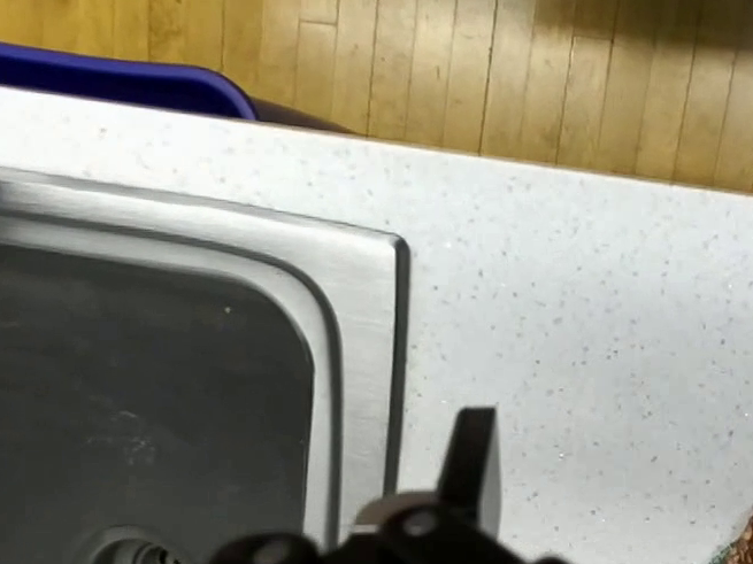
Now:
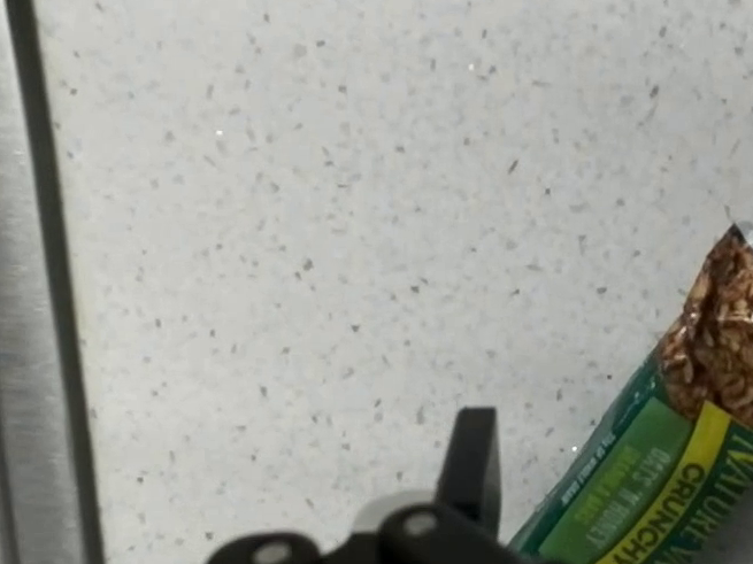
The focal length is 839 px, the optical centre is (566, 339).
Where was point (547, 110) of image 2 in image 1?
[675, 435]
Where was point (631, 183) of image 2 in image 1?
[714, 473]
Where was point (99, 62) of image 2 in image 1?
[437, 383]
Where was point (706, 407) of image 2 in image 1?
out of view
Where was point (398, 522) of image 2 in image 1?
on the gripper
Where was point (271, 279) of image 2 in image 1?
[513, 499]
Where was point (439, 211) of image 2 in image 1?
[612, 476]
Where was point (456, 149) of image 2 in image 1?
[625, 448]
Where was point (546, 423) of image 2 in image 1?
out of view
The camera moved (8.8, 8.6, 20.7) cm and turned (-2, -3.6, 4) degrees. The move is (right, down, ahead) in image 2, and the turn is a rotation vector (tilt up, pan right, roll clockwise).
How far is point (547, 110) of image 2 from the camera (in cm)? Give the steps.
Same point in image 1: (675, 435)
Lens distortion: small
With the camera's turn undone = (675, 435) rotated by (2, 3.6, -4) degrees = (734, 397)
Disparity in y = 397 - 110 = 287 px
Pixels from centre = 397 - 339 = 58 px
Depth = (focal length * move down - pixels from centre * move ahead) / disparity = (839 * 8.6 - 58 * 20.7) / 287 = (7215.4 - 1200.6) / 287 = 6014.8 / 287 = 21.0 cm
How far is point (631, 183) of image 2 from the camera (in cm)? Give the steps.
Same point in image 1: (714, 473)
Lens distortion: small
With the camera's turn undone = (714, 473) rotated by (2, 3.6, -4) degrees = (776, 432)
Disparity in y = 432 - 183 = 249 px
Pixels from centre = 432 - 339 = 93 px
Depth = (focal length * move down - pixels from centre * move ahead) / disparity = (839 * 8.6 - 93 * 20.7) / 249 = (7215.4 - 1925.1) / 249 = 5290.3 / 249 = 21.2 cm
